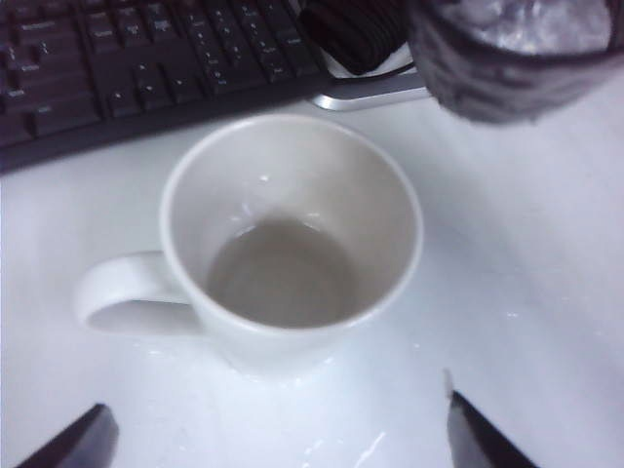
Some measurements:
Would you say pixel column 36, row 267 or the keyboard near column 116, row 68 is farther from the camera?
The keyboard near column 116, row 68

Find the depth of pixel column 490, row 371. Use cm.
Approx. 25.7 cm

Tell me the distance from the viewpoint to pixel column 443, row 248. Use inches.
Approx. 11.4 in

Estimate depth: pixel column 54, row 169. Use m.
Approx. 0.277 m

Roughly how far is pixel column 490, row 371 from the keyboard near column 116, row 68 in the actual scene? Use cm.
Approx. 29.8 cm

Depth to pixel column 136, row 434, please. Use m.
Approx. 0.217 m

